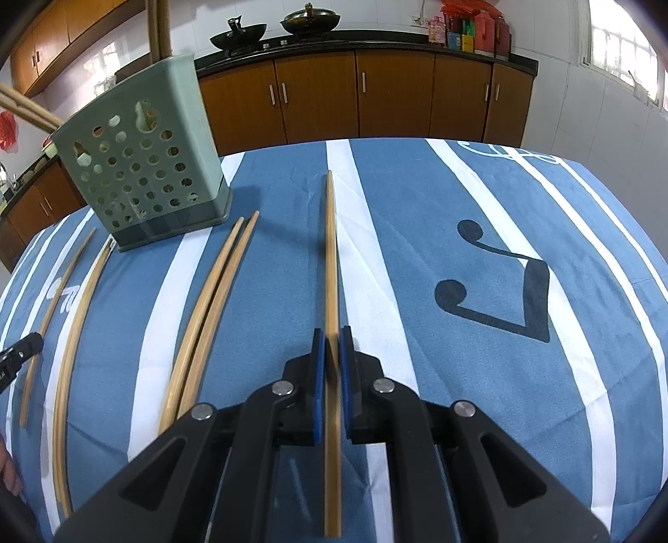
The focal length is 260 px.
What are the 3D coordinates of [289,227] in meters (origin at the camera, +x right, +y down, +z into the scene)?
(-0.033, -0.033, 0.192)

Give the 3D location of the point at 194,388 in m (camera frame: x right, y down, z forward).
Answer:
(-0.072, 0.061, 0.111)

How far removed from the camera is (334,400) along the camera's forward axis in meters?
0.107

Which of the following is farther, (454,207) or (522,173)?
(522,173)

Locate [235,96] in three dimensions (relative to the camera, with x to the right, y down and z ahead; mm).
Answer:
(-464, -829, 970)

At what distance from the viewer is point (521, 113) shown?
3.654 ft

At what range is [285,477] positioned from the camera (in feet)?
0.284

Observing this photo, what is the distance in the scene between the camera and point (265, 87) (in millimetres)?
969

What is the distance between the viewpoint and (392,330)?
5.21 inches

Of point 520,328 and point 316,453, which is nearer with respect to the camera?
point 316,453

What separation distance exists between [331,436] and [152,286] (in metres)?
0.164

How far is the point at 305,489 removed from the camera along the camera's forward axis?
0.272 feet

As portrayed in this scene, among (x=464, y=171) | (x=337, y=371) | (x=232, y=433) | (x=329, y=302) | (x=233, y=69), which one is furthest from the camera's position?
(x=233, y=69)

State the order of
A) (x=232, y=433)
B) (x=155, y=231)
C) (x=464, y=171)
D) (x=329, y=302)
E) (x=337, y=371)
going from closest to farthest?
(x=232, y=433) → (x=337, y=371) → (x=329, y=302) → (x=155, y=231) → (x=464, y=171)

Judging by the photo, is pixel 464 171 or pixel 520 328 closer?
pixel 520 328

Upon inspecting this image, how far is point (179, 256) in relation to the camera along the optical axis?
182 millimetres

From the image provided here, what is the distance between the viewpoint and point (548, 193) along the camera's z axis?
222mm

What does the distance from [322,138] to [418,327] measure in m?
1.313

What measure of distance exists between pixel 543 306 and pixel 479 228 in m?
0.080

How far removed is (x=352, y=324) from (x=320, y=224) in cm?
8.6

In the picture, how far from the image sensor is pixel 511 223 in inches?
7.31

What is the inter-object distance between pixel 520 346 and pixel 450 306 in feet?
0.165

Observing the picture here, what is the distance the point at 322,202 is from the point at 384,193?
0.055m
